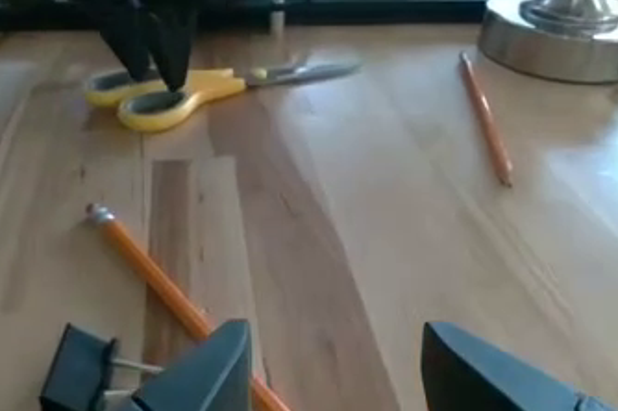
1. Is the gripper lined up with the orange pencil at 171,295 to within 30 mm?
no
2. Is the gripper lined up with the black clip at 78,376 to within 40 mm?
no
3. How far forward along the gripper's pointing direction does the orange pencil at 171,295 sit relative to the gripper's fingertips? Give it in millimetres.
About 118 mm along the axis.
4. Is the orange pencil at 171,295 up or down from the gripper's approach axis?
The gripper should go down.
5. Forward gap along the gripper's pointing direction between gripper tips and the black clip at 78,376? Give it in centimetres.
7.3 cm in the pointing direction.
